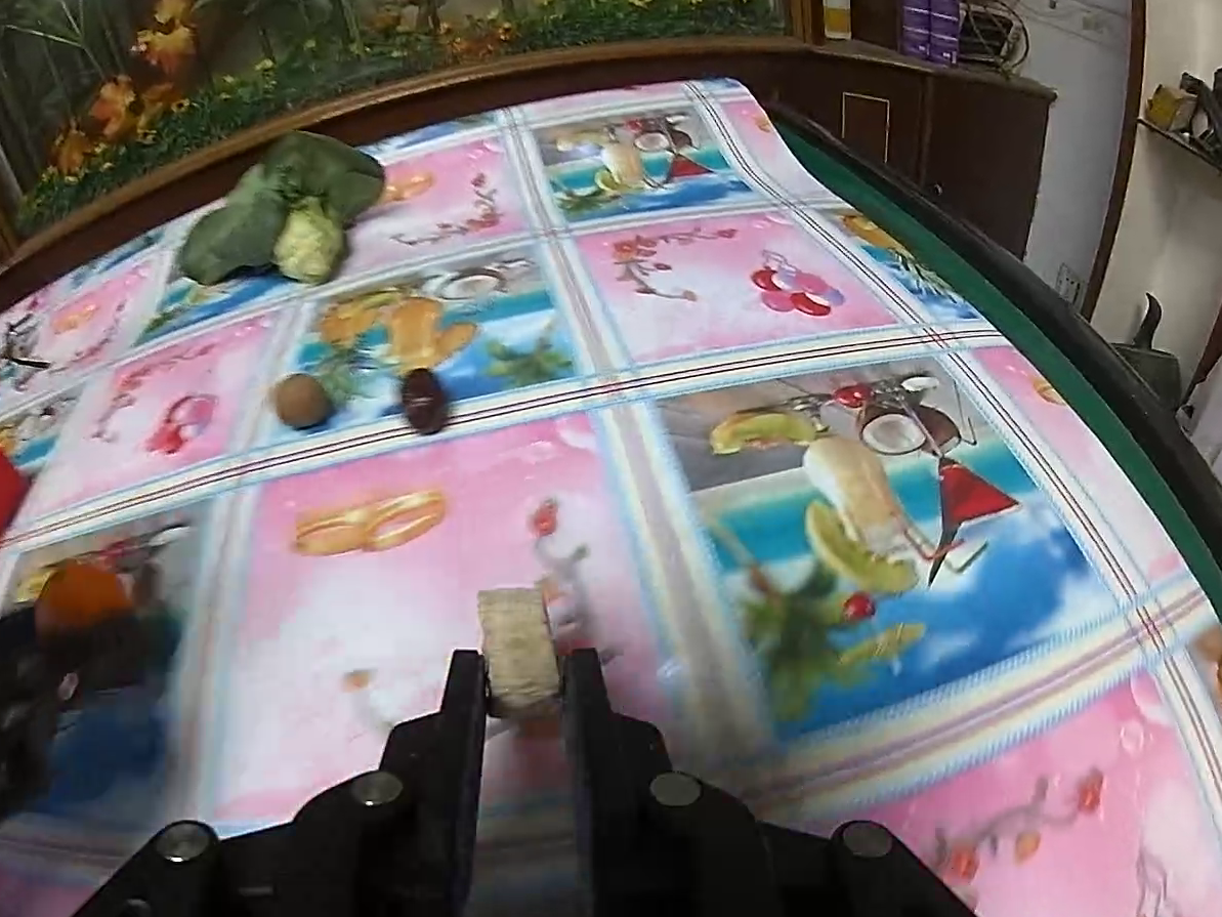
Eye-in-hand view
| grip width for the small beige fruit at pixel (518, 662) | 1.4 centimetres |
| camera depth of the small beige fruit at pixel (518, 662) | 11.5 centimetres |
